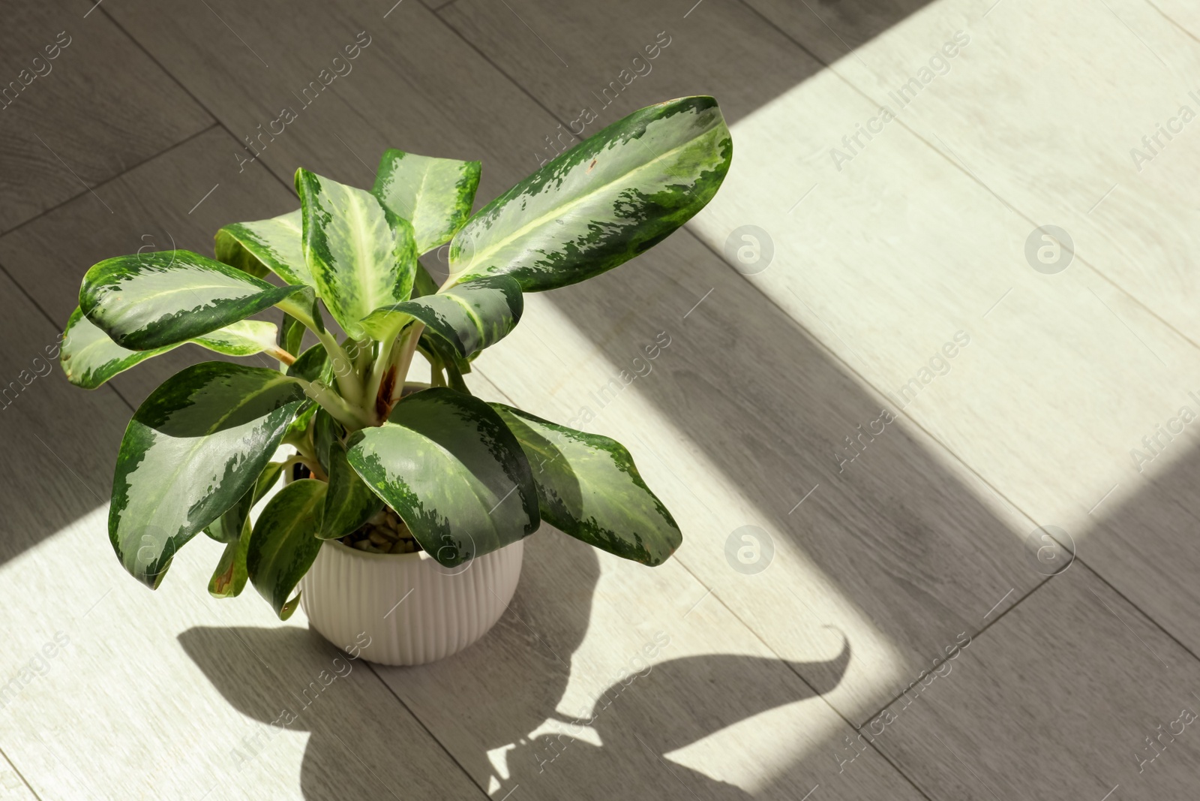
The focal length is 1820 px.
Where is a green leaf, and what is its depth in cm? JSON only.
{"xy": [601, 198], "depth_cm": 101.2}
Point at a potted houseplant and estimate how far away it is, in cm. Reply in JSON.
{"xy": [359, 395], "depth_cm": 108.3}
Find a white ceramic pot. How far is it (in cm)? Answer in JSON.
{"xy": [406, 602], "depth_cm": 117.7}
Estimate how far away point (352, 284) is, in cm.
103.1
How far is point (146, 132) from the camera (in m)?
1.612
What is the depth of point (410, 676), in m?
1.285
